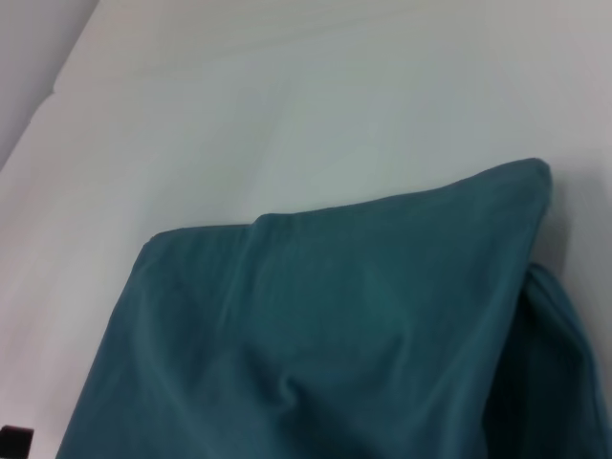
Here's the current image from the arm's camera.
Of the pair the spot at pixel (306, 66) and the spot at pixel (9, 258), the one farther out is the spot at pixel (9, 258).
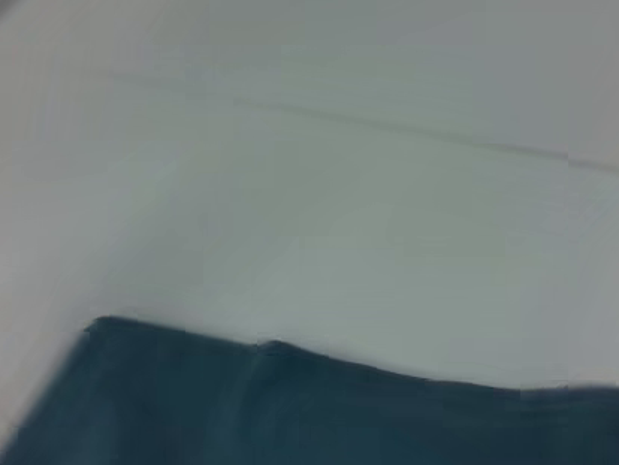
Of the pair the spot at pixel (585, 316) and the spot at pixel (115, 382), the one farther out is the spot at pixel (115, 382).
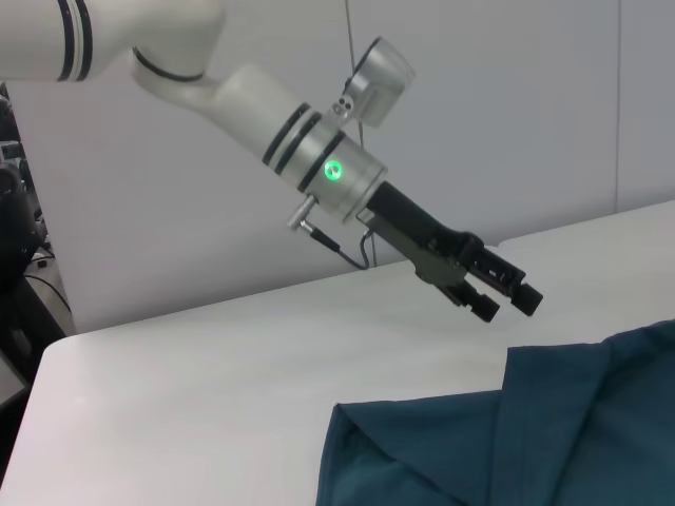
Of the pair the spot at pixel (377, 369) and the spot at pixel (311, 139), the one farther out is the spot at pixel (377, 369).
